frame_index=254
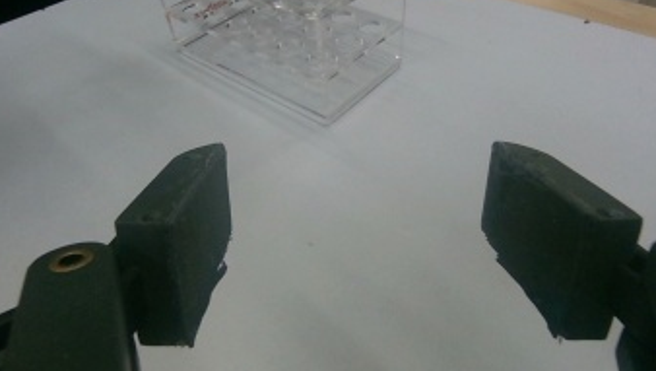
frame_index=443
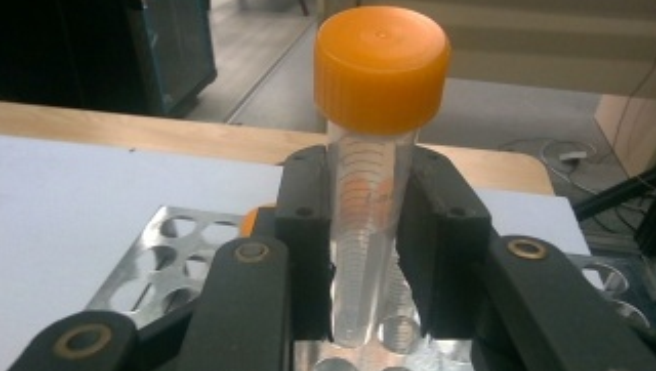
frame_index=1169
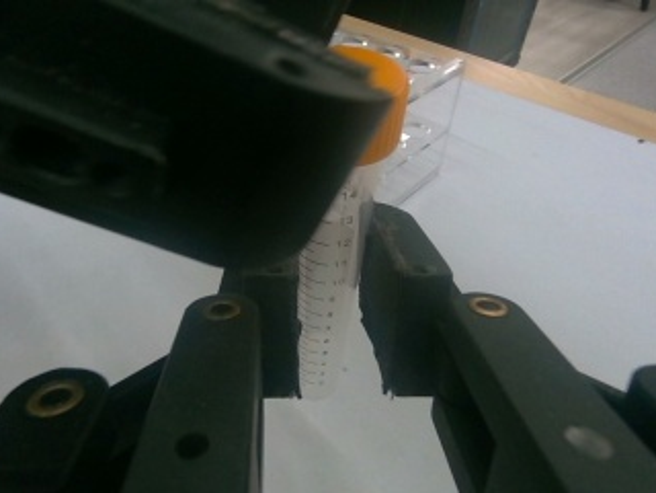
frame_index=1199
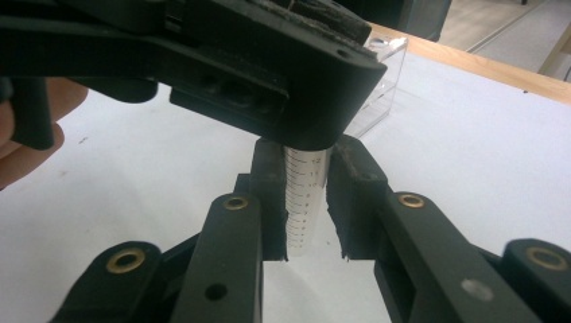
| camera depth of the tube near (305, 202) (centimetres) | 10.1 |
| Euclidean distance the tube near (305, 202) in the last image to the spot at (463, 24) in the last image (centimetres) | 269.8 |
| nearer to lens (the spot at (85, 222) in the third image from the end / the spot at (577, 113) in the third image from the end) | spot at (85, 222) in the third image from the end |
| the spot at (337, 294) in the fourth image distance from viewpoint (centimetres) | 16.5 |
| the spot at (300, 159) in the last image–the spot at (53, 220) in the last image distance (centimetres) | 20.6 |
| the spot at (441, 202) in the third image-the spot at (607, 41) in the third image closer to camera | spot at (441, 202) in the third image |
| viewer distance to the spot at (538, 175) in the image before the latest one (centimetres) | 29.5 |
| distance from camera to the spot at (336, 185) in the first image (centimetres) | 22.3 |
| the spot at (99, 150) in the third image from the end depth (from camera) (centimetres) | 43.1 |
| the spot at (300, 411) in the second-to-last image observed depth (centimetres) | 17.5 |
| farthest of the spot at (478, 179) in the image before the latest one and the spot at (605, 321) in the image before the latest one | spot at (478, 179) in the image before the latest one |
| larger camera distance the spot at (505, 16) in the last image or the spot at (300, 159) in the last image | spot at (505, 16) in the last image |
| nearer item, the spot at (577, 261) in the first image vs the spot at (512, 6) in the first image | spot at (577, 261) in the first image |
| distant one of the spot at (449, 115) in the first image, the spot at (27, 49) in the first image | spot at (27, 49) in the first image |
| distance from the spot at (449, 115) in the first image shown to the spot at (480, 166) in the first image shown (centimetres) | 4.4 |
